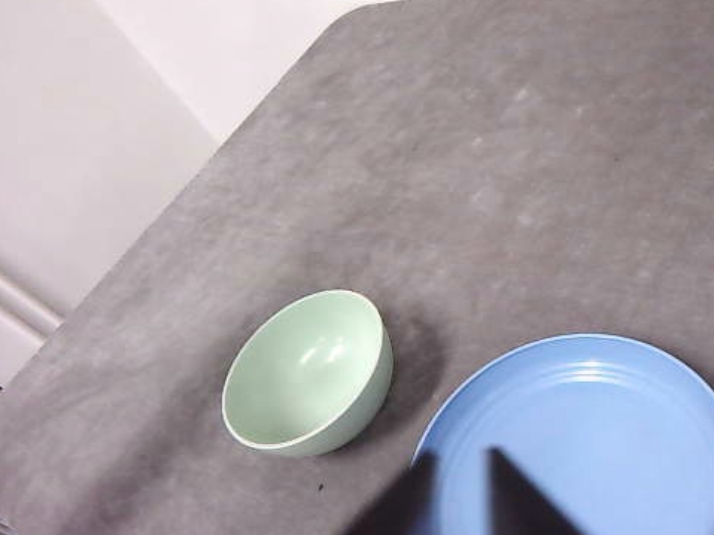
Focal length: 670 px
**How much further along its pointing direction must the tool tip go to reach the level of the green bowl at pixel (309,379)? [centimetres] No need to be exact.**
Around 39 cm

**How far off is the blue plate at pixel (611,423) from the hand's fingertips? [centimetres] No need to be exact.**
Around 31 cm

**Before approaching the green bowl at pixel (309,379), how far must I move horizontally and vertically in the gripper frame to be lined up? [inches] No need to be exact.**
Left: 5 in; down: 7 in

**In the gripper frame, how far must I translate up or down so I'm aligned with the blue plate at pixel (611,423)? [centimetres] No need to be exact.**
Down: 14 cm

